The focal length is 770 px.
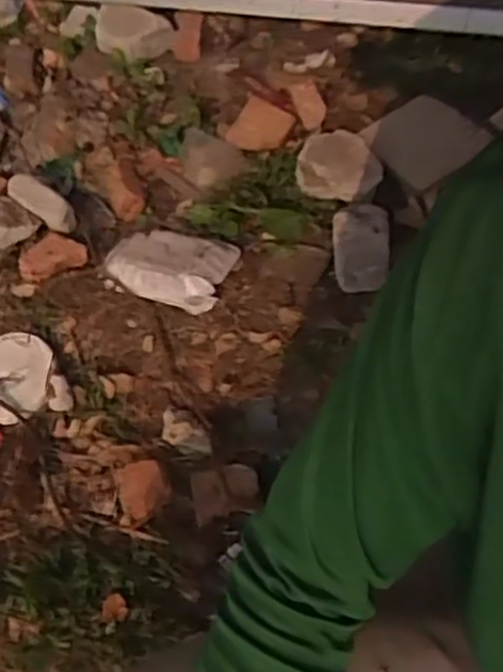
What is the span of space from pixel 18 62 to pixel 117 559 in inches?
36.86

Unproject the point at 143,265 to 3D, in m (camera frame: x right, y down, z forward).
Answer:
(-0.151, -0.098, 1.069)

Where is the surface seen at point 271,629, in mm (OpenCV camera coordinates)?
(12, 176, 449)

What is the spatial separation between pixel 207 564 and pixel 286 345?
305 millimetres

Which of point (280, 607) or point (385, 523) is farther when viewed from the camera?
point (280, 607)

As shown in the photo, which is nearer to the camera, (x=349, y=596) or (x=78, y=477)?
(x=349, y=596)

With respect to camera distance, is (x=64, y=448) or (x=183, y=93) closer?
(x=64, y=448)

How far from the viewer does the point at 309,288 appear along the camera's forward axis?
1074 millimetres

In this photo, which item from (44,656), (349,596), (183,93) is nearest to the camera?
(349,596)

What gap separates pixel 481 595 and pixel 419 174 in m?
0.817

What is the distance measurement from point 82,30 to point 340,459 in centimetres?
114.3

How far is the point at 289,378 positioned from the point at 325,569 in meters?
0.565

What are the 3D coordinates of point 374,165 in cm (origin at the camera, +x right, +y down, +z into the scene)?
(17.6, -24.2, 112.9)

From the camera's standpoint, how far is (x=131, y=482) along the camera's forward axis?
3.074 ft

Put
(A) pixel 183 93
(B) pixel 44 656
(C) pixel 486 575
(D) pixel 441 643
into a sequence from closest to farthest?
(C) pixel 486 575 < (D) pixel 441 643 < (B) pixel 44 656 < (A) pixel 183 93

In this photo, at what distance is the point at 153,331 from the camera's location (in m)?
1.057

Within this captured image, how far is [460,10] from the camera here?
120.8cm

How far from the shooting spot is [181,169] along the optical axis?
4.007ft

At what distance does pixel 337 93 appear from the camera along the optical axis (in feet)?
4.098

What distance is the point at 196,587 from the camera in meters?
0.860

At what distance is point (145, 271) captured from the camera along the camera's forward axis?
106.5 centimetres

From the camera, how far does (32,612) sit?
0.819 m

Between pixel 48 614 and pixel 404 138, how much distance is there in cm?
82.6
